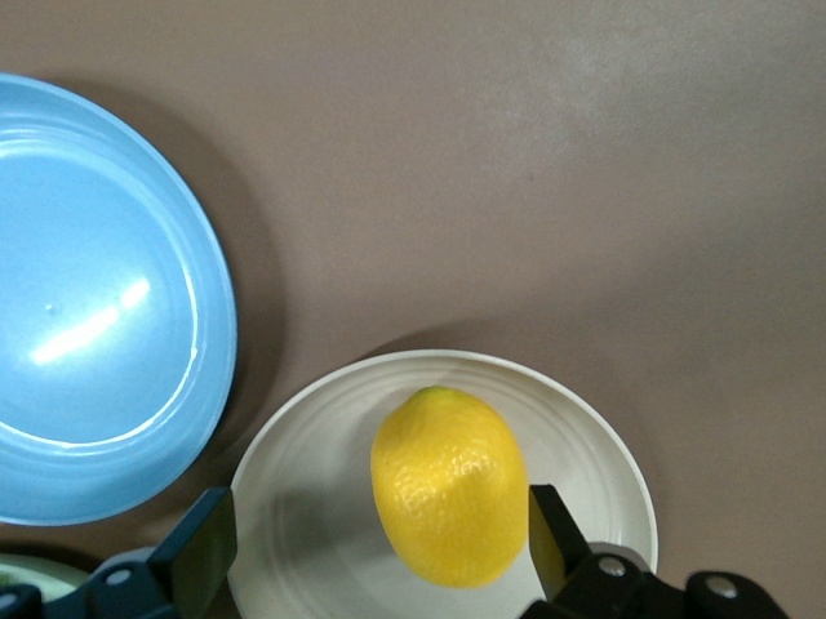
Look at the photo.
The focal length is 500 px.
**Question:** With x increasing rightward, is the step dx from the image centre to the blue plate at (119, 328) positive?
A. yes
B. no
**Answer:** B

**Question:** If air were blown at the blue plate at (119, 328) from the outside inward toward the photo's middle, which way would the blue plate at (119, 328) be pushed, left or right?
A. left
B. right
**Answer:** B

